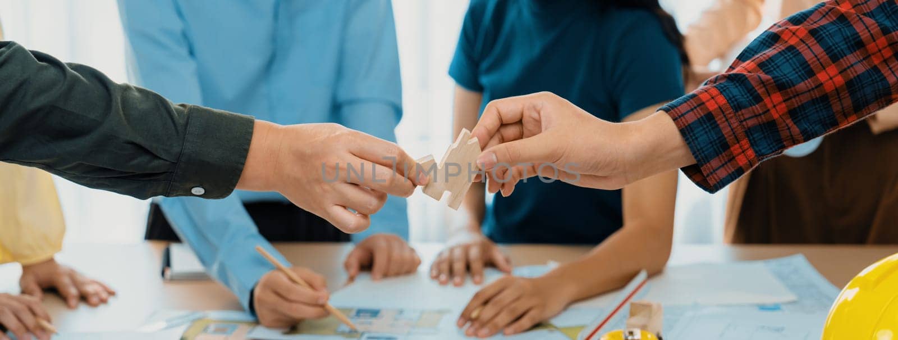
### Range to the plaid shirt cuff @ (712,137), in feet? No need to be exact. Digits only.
5

